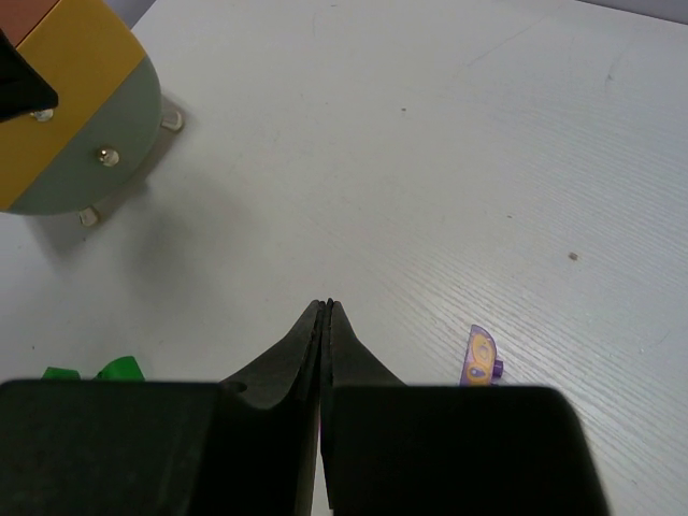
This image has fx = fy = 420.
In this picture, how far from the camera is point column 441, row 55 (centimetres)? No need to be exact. around 41 cm
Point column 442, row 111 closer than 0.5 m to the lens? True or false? true
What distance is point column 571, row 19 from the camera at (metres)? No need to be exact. around 0.38 m
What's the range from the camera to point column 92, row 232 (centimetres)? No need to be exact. around 51 cm
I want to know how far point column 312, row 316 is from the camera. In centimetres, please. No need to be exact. around 13 cm
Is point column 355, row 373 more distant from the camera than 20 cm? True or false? false
